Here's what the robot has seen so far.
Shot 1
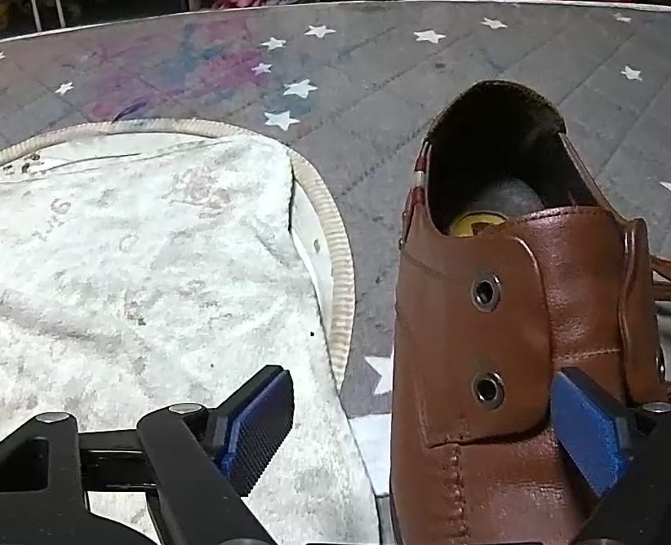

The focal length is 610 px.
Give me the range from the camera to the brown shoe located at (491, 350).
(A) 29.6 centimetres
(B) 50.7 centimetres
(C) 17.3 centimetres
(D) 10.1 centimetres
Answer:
(C) 17.3 centimetres
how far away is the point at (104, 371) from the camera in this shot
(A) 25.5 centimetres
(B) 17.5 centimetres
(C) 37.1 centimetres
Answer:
(A) 25.5 centimetres
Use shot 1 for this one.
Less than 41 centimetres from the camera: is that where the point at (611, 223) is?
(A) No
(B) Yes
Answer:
(B) Yes
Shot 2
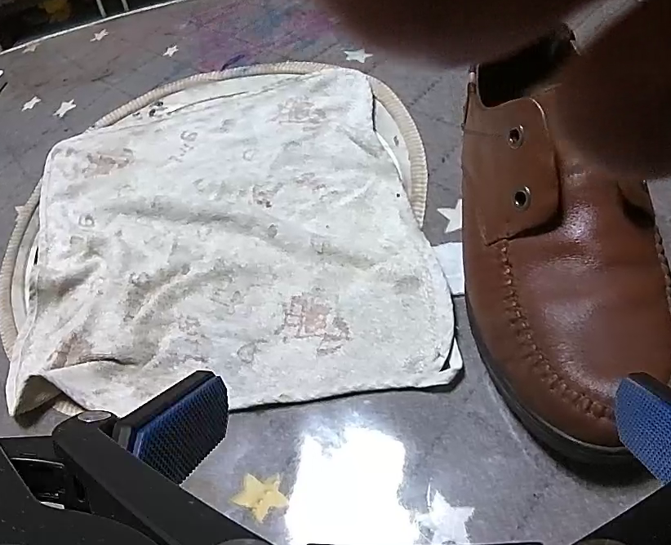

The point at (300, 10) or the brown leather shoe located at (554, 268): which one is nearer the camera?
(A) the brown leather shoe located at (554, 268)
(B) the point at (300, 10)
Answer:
(A) the brown leather shoe located at (554, 268)
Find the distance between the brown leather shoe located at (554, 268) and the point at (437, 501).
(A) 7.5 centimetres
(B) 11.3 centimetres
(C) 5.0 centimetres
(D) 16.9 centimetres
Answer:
(B) 11.3 centimetres
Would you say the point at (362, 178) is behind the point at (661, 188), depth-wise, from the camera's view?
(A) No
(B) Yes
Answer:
(B) Yes
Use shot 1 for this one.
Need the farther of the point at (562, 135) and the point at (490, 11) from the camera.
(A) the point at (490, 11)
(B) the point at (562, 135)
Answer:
(A) the point at (490, 11)
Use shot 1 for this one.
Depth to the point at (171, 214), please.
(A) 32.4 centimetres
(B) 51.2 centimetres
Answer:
(A) 32.4 centimetres
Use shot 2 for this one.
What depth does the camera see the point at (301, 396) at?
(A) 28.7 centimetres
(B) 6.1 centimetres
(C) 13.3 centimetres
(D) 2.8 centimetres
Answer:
(A) 28.7 centimetres
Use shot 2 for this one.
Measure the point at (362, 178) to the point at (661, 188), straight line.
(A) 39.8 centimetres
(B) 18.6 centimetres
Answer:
(B) 18.6 centimetres
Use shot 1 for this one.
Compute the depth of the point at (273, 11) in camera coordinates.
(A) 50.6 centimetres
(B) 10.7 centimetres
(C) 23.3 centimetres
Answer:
(A) 50.6 centimetres
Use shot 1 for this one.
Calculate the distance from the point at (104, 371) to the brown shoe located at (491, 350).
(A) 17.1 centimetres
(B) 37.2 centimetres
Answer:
(A) 17.1 centimetres
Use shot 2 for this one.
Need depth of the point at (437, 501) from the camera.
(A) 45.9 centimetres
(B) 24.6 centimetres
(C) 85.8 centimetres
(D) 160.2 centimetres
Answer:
(B) 24.6 centimetres
